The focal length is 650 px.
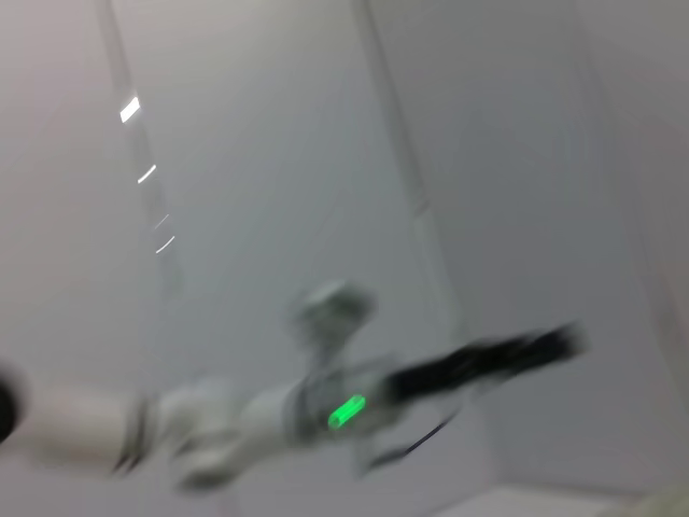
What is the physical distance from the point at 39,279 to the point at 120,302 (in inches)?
3.44

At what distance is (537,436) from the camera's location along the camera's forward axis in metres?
0.796

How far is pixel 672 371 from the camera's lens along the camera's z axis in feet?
2.091

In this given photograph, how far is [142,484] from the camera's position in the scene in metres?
0.717

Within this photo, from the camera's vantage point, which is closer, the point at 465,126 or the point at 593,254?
the point at 593,254

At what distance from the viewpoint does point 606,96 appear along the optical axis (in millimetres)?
642

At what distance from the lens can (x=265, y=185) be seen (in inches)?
32.91

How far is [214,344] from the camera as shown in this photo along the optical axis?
0.776 metres

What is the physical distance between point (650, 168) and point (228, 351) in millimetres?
497

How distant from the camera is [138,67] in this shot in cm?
80.7

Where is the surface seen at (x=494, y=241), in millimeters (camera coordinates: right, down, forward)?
(175, -23, 800)

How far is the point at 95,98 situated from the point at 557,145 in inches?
21.10

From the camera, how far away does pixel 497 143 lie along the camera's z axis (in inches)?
30.25

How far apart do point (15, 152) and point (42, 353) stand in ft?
0.751

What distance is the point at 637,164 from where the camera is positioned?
2.059 feet

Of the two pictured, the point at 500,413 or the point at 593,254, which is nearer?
the point at 593,254

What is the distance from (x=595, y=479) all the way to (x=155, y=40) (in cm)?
73.7

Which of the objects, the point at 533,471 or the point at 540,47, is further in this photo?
the point at 533,471

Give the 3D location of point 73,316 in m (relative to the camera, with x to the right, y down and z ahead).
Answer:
(-0.309, 0.062, 0.732)

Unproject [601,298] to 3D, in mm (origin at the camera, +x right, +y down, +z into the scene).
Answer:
(261, 41, 687)

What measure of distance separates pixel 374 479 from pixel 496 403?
185 millimetres
